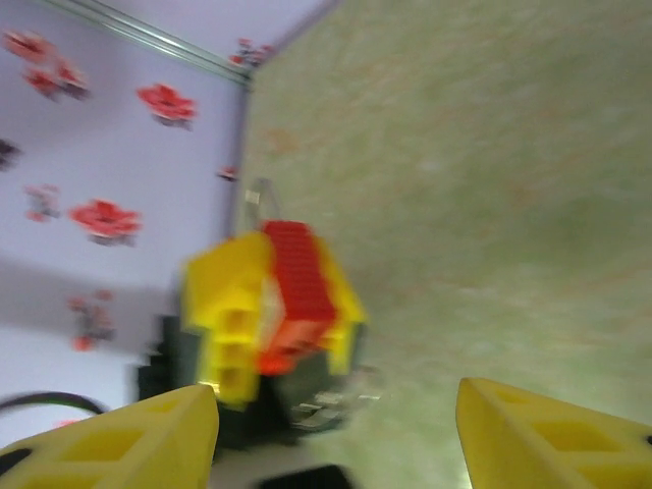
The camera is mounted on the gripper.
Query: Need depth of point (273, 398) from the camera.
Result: That's 16.8cm.
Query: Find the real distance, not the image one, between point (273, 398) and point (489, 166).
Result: Straight line: 31.7cm.
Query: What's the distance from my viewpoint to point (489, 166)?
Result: Roughly 38.6cm from the viewpoint.
